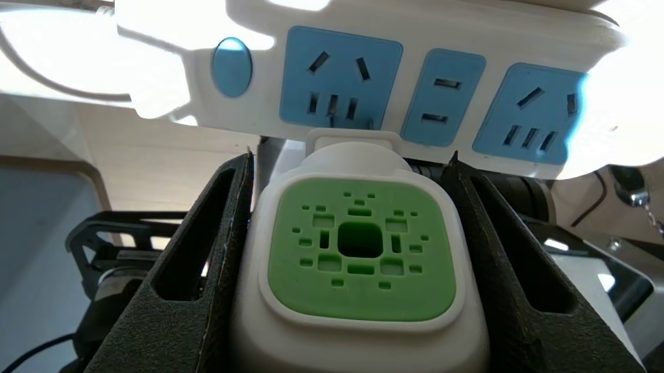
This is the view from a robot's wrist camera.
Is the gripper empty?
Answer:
No, there is a white object with a green face between its jaws.
Work out which of the power strip @ column 391, row 72 and the spot at column 307, row 367 is closer to the camera. Answer in a sentence.
Answer:
Of the power strip @ column 391, row 72 and the spot at column 307, row 367, nearest the camera position is the spot at column 307, row 367.
Q: distance between the power strip @ column 391, row 72 and the spot at column 333, row 228? Answer in a sentence.
Answer:
The distance from the power strip @ column 391, row 72 to the spot at column 333, row 228 is 7.8cm.
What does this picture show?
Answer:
Two black gripper jaws are on either side of a white object with a patterned green face, in front of a white power strip with blue socket panels.
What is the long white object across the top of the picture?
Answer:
It is a power strip with blue socket panels.
